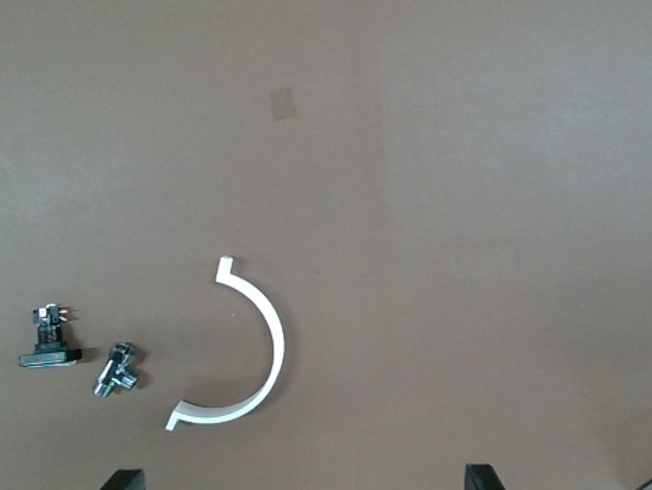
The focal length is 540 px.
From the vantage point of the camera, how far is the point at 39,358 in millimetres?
572

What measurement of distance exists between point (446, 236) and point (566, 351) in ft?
0.580

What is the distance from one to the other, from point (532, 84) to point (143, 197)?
1.357 ft

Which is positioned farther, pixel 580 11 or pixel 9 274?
pixel 9 274

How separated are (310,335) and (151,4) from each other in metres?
0.373

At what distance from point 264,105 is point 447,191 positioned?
0.675ft

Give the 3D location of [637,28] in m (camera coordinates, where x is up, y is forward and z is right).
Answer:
(0.214, 0.534, 0.308)

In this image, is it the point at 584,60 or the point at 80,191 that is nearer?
the point at 584,60

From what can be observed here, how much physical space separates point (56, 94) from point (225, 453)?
16.46 inches

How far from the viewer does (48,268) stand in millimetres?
583

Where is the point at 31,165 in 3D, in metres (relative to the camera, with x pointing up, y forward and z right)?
(0.083, 0.577, -0.308)

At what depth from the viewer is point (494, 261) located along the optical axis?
0.555 meters

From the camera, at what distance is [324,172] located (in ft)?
1.839

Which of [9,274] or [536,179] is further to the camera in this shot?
[9,274]

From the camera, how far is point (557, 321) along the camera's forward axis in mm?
555

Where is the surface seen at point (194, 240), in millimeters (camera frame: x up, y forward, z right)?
(4, 572, -137)

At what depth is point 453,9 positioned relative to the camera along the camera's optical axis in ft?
1.782

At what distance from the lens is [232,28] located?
1.827 ft

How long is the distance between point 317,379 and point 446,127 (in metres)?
0.293

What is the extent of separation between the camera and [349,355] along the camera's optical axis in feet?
1.871

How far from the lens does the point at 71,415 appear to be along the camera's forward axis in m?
0.592
